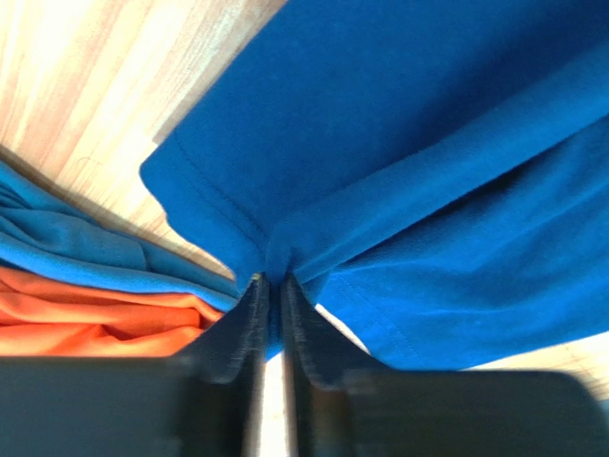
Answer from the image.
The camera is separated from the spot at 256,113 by 15 cm.
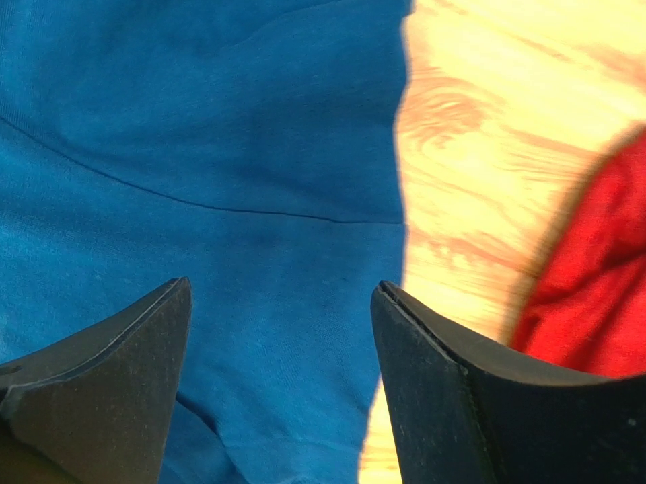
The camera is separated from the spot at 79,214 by 17 cm.
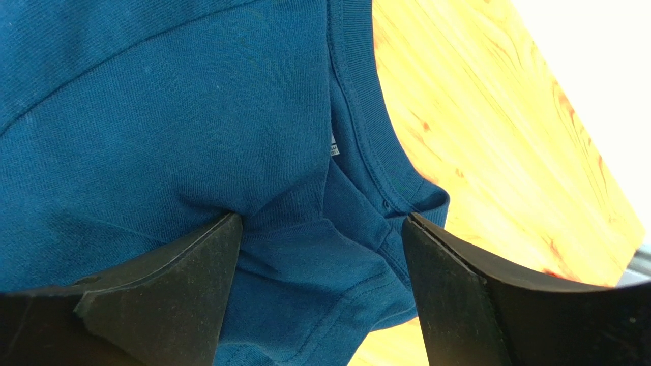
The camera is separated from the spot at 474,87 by 20 cm.
